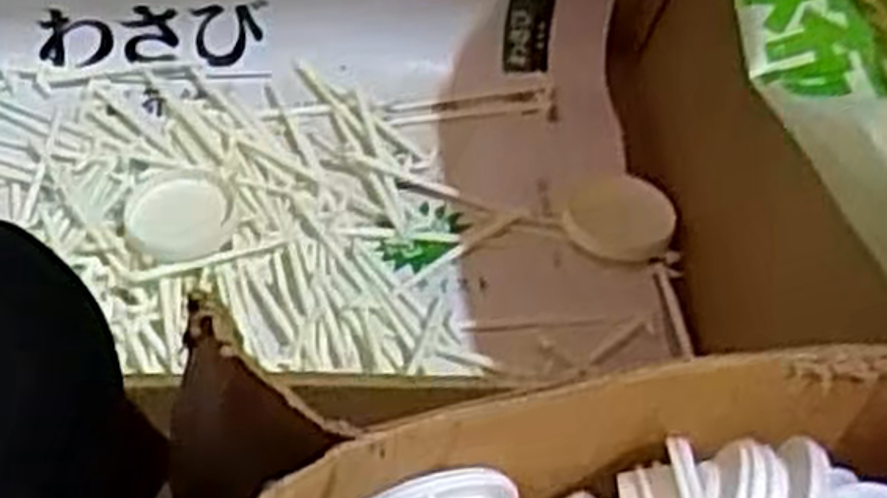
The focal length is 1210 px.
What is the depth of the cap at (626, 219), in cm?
88.9
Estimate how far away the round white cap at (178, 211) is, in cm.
87.2
